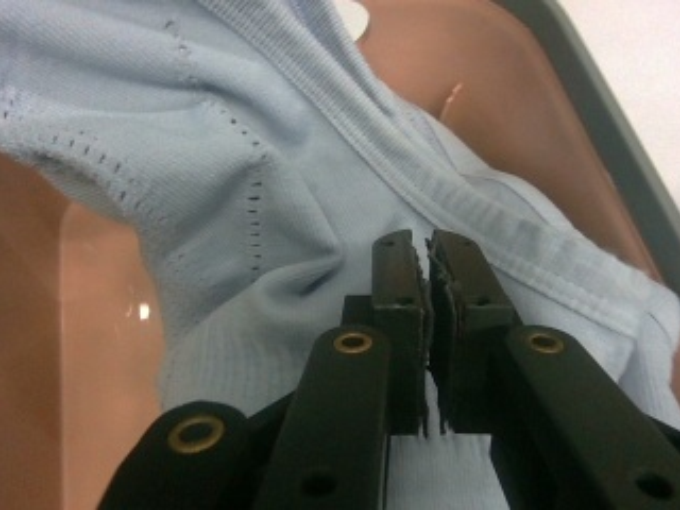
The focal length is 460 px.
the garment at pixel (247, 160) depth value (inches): 4.5
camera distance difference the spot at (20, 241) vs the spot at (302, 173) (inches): 1.9
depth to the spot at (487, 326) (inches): 2.9
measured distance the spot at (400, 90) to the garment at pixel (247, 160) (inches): 4.1
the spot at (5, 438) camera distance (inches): 5.6
